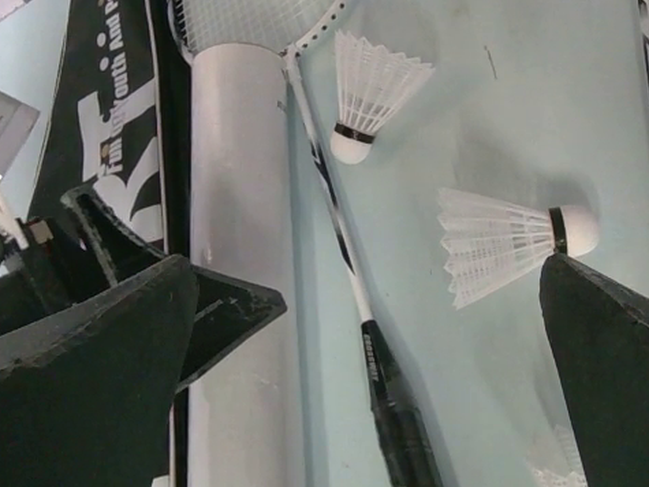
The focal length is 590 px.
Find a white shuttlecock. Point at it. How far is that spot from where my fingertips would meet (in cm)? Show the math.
Where the fingertips would meet: at (364, 266), depth ≈ 14.9 cm
White shuttlecock: at (384, 77), depth ≈ 35.2 cm
Ahead = object depth - fingertip depth = 35.2 - 14.9 = 20.3 cm
Right of the fingertips ≈ 1.1 cm
Down from the fingertips ≈ -8.8 cm
Straight-line distance = √(ahead² + right² + down²) = √(20.3² + 1.1² + (-8.8)²) = 22.2 cm
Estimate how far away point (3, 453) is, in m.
0.072
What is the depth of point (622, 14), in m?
0.330
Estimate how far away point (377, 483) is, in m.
0.327
